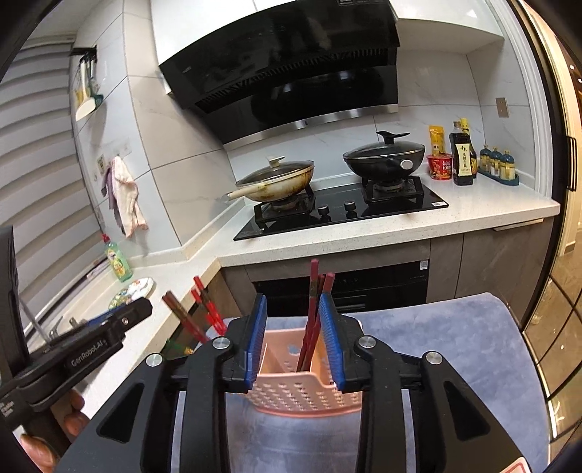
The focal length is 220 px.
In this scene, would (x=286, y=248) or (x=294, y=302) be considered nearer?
(x=286, y=248)

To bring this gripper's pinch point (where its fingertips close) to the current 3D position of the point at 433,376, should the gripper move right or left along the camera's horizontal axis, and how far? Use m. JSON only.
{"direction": "right", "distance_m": 0.048}

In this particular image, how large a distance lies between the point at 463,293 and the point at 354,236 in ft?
1.590

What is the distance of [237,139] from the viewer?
3.366 feet

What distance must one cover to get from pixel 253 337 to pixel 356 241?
550 mm

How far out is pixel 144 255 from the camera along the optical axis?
2.696 feet

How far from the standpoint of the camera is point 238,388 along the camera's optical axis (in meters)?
0.067

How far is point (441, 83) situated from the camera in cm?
72.7

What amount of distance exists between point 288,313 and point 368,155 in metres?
0.618

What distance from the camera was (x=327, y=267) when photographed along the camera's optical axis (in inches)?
26.56

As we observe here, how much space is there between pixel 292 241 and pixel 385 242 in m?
0.274

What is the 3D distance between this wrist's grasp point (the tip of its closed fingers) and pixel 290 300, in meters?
0.660

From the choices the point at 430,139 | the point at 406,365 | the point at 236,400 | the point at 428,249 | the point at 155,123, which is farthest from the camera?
the point at 430,139

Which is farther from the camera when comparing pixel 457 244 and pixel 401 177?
pixel 401 177

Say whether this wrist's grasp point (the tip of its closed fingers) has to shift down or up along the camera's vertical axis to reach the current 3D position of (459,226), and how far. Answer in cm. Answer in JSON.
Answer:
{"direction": "up", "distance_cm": 8.8}

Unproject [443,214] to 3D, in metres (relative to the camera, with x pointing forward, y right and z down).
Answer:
(0.560, 0.452, -0.090)

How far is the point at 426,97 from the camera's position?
79.3 centimetres

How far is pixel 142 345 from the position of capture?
399mm

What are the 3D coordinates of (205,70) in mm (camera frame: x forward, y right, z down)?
(617, -330, -662)

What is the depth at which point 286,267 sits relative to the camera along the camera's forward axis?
2.293ft

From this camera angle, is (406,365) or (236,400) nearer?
(406,365)

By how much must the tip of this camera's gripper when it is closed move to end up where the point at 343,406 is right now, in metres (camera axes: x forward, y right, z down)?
(0.118, 0.070, 0.187)

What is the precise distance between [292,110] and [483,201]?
2.828ft

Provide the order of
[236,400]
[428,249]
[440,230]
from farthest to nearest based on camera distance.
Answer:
[428,249], [440,230], [236,400]

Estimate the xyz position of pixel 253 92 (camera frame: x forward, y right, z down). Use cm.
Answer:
(80.7, -16.7, -65.6)

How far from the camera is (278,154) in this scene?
110.2 cm
